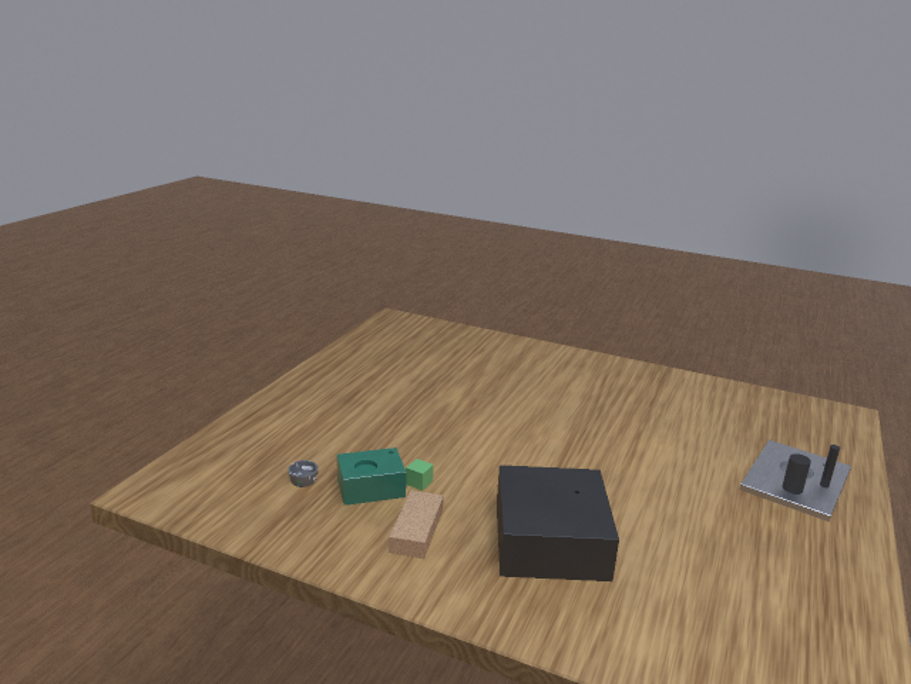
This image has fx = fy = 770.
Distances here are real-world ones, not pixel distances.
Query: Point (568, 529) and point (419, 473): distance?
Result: about 0.216 meters
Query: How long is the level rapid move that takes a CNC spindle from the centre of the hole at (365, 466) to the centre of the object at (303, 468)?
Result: about 0.082 meters
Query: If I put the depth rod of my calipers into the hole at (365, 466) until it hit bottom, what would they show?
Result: about 0.006 meters
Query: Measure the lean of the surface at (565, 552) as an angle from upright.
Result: about 0°
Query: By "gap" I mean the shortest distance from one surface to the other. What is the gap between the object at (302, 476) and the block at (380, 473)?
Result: about 0.023 meters
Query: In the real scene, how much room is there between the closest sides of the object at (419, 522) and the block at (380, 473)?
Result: about 0.018 meters
